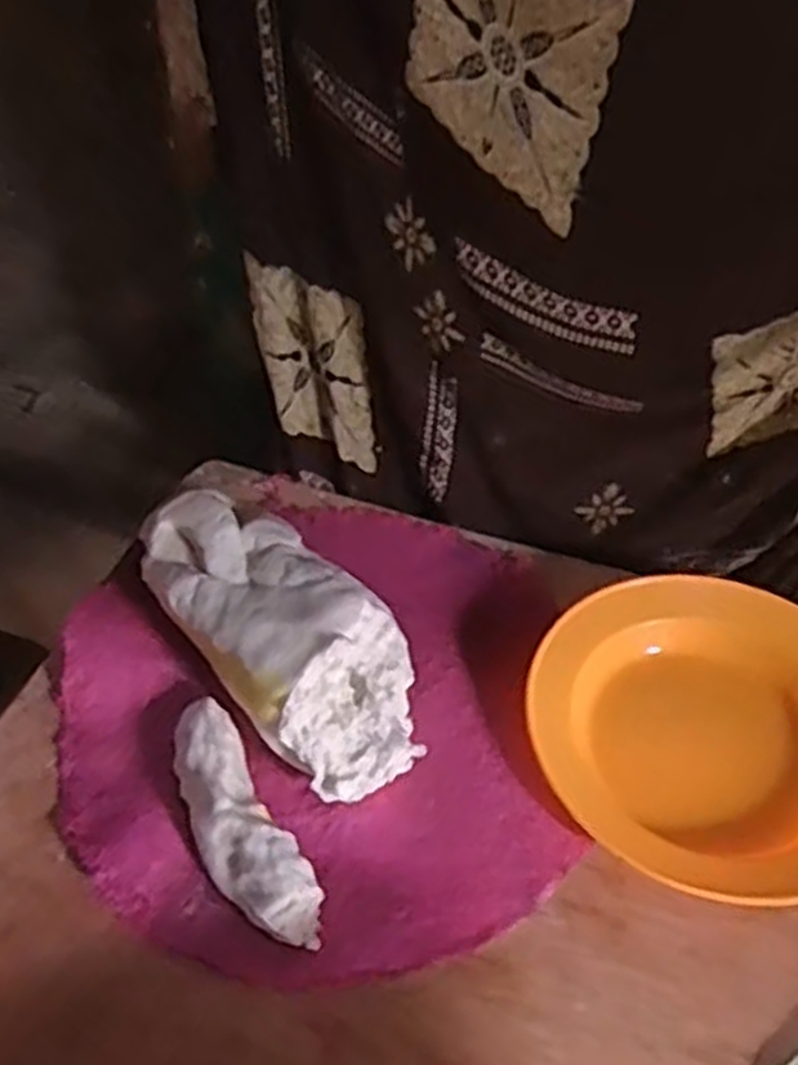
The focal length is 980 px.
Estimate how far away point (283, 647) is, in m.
0.570
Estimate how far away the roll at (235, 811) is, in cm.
55.3
